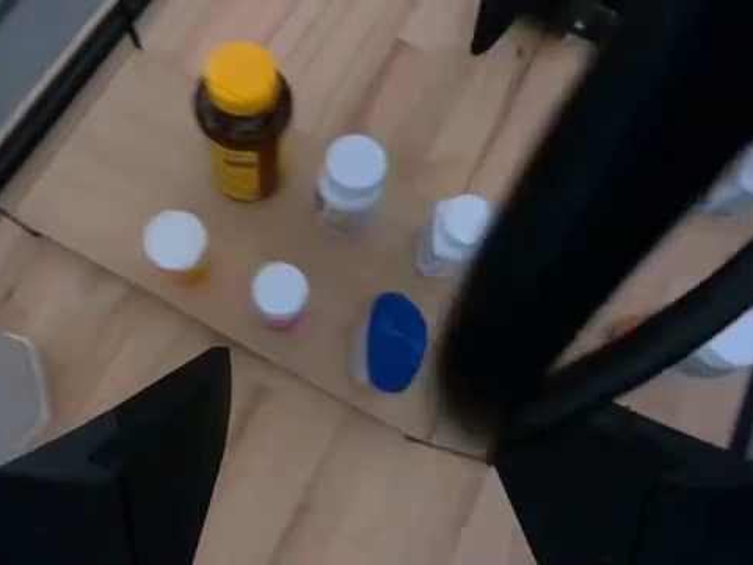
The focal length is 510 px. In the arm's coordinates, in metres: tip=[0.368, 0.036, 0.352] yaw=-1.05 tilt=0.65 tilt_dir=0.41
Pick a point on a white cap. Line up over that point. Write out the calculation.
White cap: at (281, 294)
Going straight down, the gripper lands at: (294, 428)
Offset right in the image ≈ -0.015 m
Offset up in the image ≈ 0.086 m
Image right, in the arm's axes = (cos(yaw), sin(yaw)) = (cos(-1.05), sin(-1.05)) = (0.498, -0.867)
Image up, in the arm's axes = (-sin(yaw), cos(yaw)) = (0.867, 0.498)
Move = offset right × image right + offset up × image up = -0.015 × (0.498, -0.867) + 0.086 × (0.867, 0.498) = (0.067, 0.056) m
New position = tip + move = (0.368, 0.036) + (0.067, 0.056) = (0.435, 0.092) m
Length of the move = √(0.067² + 0.056²) = 0.087 m
Lined up before the move (within 0.02 m)? 0.087 ≥ 0.02, so no
